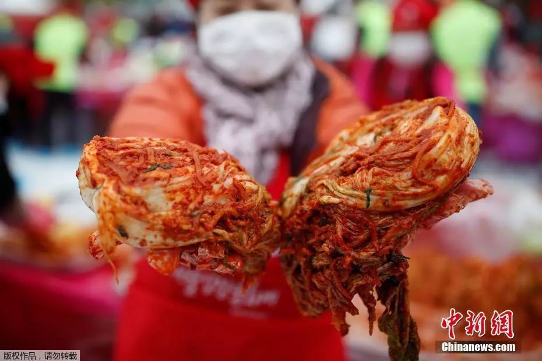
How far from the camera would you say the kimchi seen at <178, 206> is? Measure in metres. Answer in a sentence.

The distance between the camera and the kimchi seen at <178, 206> comes out to 0.844 m.

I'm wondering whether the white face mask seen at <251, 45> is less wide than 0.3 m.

Yes

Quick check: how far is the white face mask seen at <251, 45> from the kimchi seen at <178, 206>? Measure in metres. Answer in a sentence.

Measured in 3D, the distance from the white face mask seen at <251, 45> to the kimchi seen at <178, 206> is 0.357 m.

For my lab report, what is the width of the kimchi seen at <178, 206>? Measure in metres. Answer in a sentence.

The real-world width of the kimchi seen at <178, 206> is close to 0.143 m.

